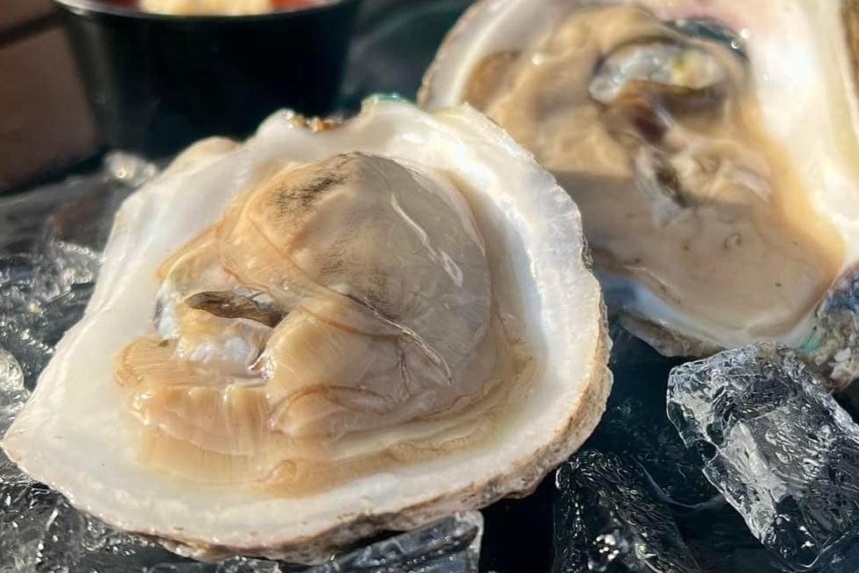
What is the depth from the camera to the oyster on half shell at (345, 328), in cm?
17.0
